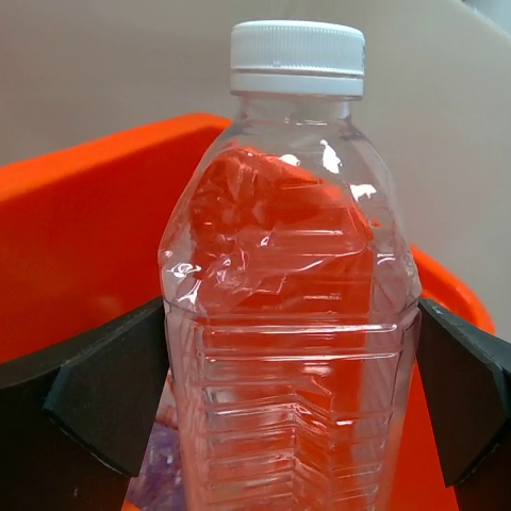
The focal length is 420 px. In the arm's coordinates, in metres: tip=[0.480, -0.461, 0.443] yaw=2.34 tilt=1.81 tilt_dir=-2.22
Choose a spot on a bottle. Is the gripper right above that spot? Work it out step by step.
Bottle: at (291, 320)
Spot straight below the gripper: (293, 306)
Offset right in the picture ~ -0.006 m
Offset up in the picture ~ -0.019 m
Picture right, in the arm's axes = (cos(yaw), sin(yaw)) = (cos(2.34), sin(2.34)) = (-0.696, 0.718)
Picture up, in the arm's axes = (-sin(yaw), cos(yaw)) = (-0.718, -0.696)
Move = offset right * picture right + offset up * picture up = -0.006 * (-0.696, 0.718) + (-0.019) * (-0.718, -0.696) = (0.018, 0.009) m
Target = tip + move = (0.480, -0.461) + (0.018, 0.009) = (0.498, -0.452) m
Length of the move = sqrt(0.018**2 + 0.009**2) = 0.02012 m
Lined up (within 0.02 m)? 0.02012 >= 0.02, so no
